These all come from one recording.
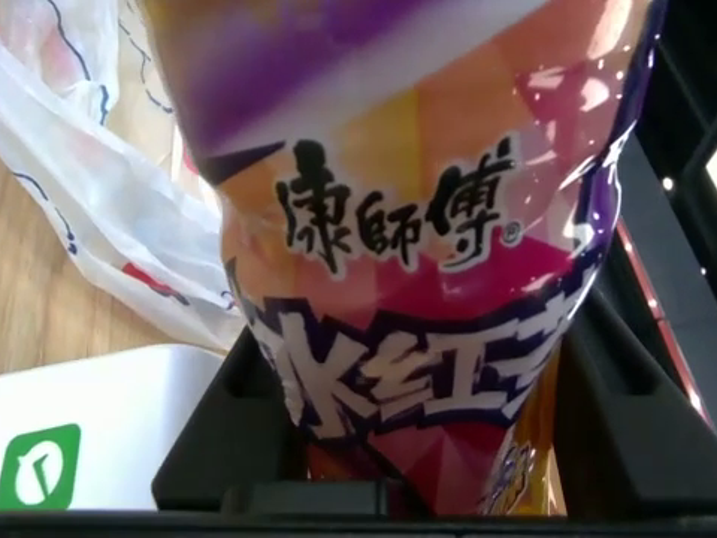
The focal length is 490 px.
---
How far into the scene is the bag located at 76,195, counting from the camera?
about 16.5 centimetres
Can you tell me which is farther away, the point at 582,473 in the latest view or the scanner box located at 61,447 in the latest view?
the scanner box located at 61,447 in the latest view
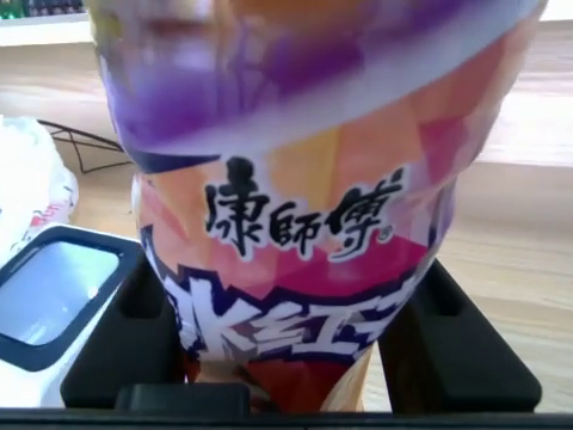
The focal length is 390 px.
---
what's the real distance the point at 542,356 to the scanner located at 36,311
about 30.2 centimetres
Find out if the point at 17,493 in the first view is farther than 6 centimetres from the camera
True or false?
true
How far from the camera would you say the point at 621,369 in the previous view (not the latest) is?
about 8.4 centimetres
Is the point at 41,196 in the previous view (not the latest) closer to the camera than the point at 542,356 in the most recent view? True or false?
true
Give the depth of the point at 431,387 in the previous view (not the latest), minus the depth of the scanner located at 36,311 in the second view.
-14.2 centimetres
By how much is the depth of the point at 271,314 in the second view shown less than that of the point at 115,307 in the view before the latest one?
12.1 centimetres
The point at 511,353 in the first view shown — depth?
about 6.3 centimetres
